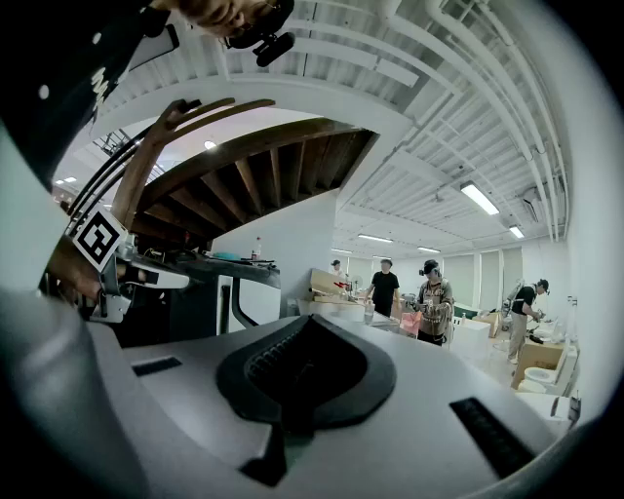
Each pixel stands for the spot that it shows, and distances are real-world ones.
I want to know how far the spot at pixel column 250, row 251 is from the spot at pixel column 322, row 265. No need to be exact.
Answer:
4ft
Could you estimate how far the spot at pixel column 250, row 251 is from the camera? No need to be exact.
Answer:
7ft
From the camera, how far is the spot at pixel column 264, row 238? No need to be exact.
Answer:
7ft
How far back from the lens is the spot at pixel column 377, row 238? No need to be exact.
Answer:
14ft
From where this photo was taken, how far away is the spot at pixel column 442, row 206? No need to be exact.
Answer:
8ft
